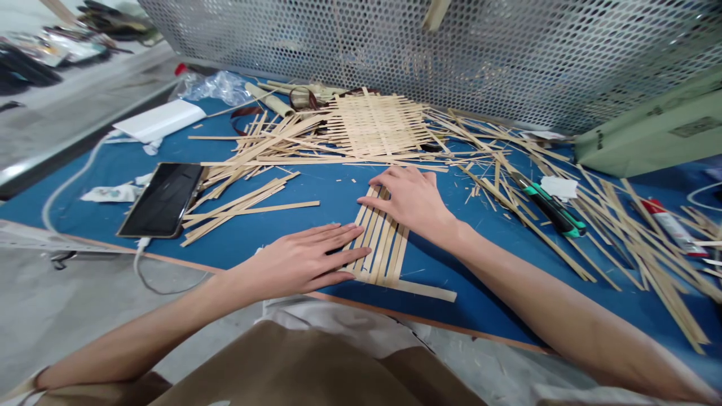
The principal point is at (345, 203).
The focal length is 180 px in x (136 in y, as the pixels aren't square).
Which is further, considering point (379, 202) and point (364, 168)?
point (364, 168)

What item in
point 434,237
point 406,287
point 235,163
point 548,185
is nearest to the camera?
point 434,237

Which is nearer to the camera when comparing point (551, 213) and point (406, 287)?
point (406, 287)

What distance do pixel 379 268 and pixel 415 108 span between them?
438mm

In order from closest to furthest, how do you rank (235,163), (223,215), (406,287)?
(406,287) → (223,215) → (235,163)

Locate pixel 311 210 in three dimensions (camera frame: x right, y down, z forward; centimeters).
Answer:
(-5.6, 1.5, 29.6)

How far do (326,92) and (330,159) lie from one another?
24.2 centimetres

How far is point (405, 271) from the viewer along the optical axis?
254 millimetres

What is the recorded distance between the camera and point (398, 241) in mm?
278

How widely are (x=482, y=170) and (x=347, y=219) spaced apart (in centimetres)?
31.8

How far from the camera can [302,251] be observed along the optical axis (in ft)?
0.684

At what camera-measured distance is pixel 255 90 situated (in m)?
0.410

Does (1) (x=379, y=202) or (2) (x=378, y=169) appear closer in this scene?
(1) (x=379, y=202)

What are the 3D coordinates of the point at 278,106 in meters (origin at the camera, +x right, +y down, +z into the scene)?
(-0.144, -0.280, 0.385)

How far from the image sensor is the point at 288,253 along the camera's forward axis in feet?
0.675

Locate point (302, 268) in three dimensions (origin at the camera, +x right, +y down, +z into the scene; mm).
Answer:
(-46, 94, 194)

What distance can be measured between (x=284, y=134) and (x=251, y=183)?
14.8 centimetres

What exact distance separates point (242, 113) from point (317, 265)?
0.431 meters

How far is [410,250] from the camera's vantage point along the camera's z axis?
272 millimetres

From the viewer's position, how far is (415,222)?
0.741ft

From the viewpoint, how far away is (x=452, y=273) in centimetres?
25.7

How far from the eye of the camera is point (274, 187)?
1.007 feet

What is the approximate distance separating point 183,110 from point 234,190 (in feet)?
0.879
